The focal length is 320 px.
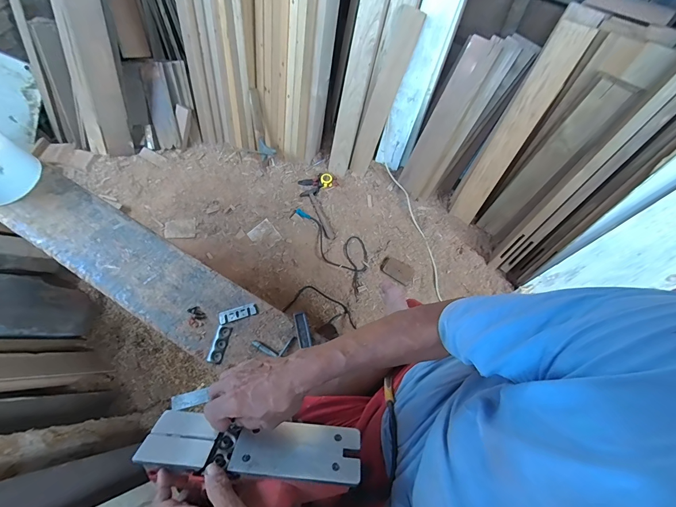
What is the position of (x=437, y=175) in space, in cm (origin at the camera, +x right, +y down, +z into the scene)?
(46.0, -36.4, 149.6)

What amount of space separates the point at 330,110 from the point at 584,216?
3.728 feet

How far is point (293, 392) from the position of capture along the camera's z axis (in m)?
0.400

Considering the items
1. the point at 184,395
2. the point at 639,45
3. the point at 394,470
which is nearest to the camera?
the point at 394,470

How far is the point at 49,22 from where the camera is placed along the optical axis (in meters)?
1.346

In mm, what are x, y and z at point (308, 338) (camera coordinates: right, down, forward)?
(-63, 182, 687)

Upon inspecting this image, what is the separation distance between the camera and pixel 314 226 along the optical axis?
1493mm

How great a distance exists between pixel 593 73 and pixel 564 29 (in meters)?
0.175

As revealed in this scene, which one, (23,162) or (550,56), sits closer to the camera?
(23,162)

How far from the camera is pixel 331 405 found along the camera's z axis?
54.6 centimetres

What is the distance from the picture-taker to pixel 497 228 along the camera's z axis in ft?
4.825

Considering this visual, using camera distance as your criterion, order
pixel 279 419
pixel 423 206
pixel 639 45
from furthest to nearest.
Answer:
pixel 423 206 > pixel 639 45 > pixel 279 419

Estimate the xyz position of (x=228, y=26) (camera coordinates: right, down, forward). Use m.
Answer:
(-0.430, -0.891, 1.268)

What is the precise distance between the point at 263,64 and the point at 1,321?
50.84 inches

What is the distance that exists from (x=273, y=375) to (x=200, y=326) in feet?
1.243

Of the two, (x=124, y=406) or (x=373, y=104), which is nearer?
(x=124, y=406)

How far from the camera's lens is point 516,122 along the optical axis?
1.136 metres

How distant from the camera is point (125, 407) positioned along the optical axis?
1052 millimetres

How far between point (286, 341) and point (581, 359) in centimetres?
55.8

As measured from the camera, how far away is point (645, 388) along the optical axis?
0.601 ft

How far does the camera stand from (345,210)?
1.509 meters

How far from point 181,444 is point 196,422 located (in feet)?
0.105

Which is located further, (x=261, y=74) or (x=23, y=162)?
(x=261, y=74)
